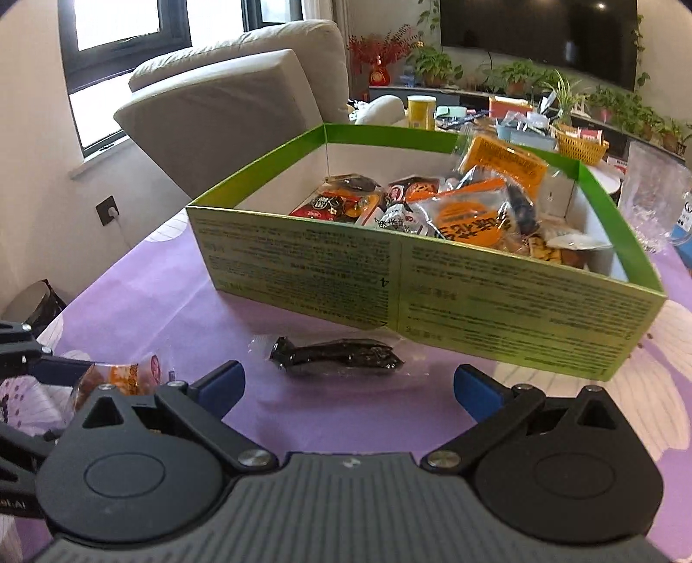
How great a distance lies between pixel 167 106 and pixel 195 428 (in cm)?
74.1

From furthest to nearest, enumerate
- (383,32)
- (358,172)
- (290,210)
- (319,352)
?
(383,32) > (358,172) > (290,210) > (319,352)

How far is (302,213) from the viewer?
0.809 ft

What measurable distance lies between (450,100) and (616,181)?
163.7 cm

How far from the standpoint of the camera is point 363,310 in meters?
0.177

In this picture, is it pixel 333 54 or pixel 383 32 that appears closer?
pixel 333 54

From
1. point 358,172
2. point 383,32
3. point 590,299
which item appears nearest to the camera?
point 590,299

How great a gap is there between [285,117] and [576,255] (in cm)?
54.8

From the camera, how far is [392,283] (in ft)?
0.512

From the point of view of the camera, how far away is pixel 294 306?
198 mm

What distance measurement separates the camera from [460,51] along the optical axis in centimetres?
179.6

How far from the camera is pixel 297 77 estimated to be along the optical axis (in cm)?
48.9

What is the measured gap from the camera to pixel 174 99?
0.523 m

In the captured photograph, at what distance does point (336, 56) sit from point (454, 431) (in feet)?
2.209

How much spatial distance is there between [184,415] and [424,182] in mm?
280

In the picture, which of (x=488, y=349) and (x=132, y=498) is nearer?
(x=132, y=498)

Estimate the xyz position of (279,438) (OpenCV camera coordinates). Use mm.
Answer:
(-33, 71, 138)

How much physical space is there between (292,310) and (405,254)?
9.0cm

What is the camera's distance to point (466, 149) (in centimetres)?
25.8

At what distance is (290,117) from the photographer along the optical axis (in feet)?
1.775

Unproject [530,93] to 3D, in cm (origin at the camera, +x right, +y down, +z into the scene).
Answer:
(128.0, -137.5, 171.4)

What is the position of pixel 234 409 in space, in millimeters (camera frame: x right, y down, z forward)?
(-59, 62, 149)
